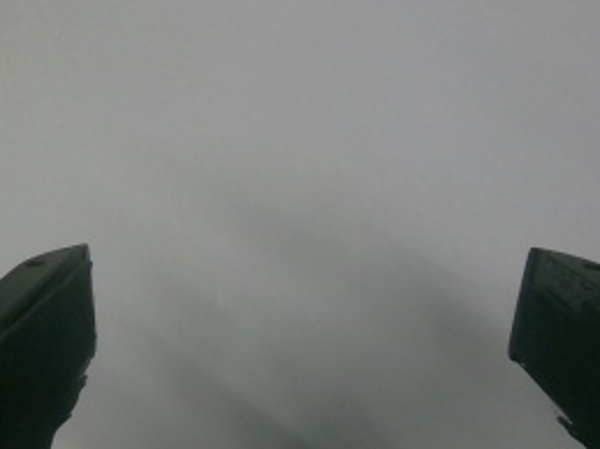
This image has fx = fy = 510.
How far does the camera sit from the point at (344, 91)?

0.202 meters from the camera.

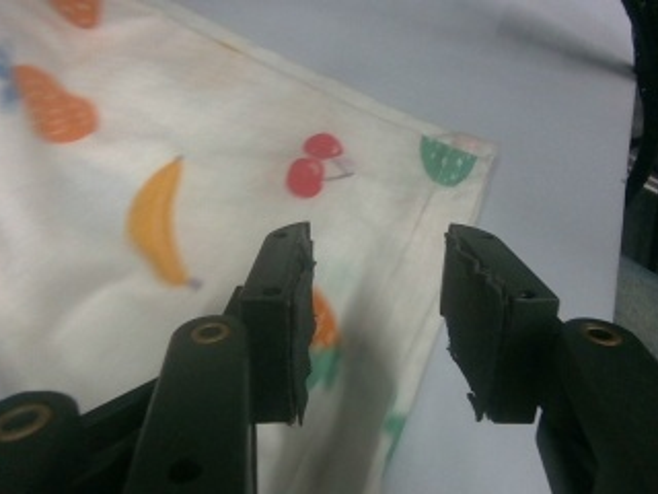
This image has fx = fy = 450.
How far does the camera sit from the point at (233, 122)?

0.169 meters from the camera.

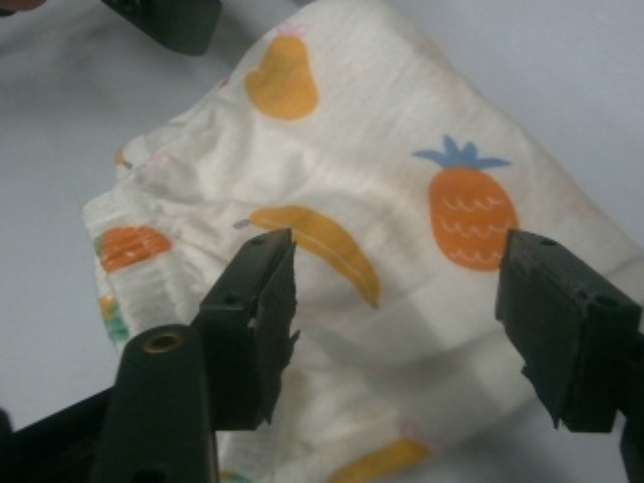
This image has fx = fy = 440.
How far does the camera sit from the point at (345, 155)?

0.142 meters from the camera.

